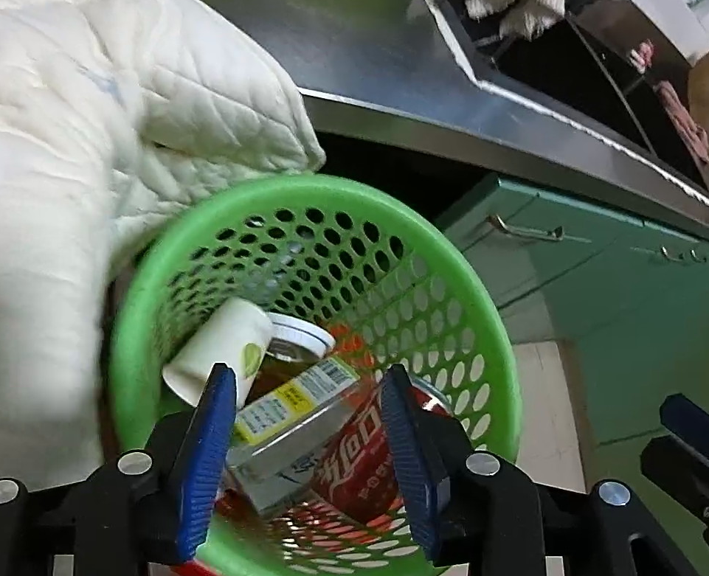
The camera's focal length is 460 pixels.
From where the picture was taken, the red can located at (360,461) is about 30.1 cm away.
The depth of the steel counter located at (305,0) is 29.2 cm.
The real-world distance between the labelled carton located at (297,413) and the green perforated basket located at (441,265) is approximately 15.4 cm.
The 3D distance between the white paper cup located at (223,347) and the red can located at (360,461) comes to 13.6 cm.
Seen from the camera, the white paper cup located at (223,347) lies at a depth of 34.2 cm.
From the look of it, the labelled carton located at (297,413) is 32.4 cm from the camera.
The camera is separated from the green perforated basket located at (441,265) by 34.3 cm.
Measured point to point, the steel counter located at (305,0) and pixel (365,39) are 5.6 cm apart.
